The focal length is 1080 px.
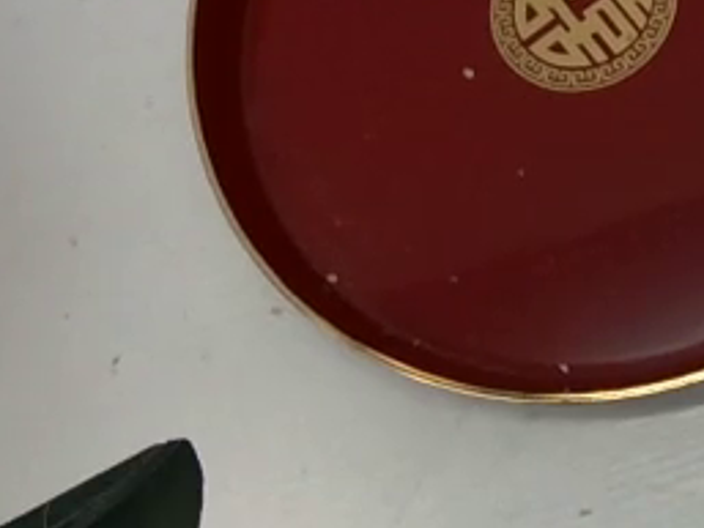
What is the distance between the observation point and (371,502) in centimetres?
38.2

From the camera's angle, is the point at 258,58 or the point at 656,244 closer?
the point at 656,244

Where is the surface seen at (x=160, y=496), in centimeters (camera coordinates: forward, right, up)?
(13.5, -2.3, -2.8)

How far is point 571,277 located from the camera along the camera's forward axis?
0.365 meters

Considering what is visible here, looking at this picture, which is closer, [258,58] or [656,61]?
[656,61]

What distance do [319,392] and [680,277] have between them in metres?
0.138

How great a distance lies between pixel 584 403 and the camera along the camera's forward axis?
33.5cm

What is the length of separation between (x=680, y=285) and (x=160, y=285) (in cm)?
20.4

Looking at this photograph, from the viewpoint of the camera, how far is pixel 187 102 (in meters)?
0.420

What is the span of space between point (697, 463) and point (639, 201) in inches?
3.60

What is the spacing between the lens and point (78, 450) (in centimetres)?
43.6

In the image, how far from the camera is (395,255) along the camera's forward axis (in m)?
0.393

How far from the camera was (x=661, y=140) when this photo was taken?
366mm

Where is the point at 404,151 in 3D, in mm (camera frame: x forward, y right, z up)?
(404, 20, 42)

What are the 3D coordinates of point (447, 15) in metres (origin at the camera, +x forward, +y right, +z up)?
(0.412, 0.037, 0.095)

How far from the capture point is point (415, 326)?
0.382 metres

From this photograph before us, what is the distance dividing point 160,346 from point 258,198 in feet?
0.231

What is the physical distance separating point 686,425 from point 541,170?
103mm

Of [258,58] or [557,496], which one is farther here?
[258,58]

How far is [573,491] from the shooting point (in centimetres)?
35.3

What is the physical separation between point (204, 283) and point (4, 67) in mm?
149
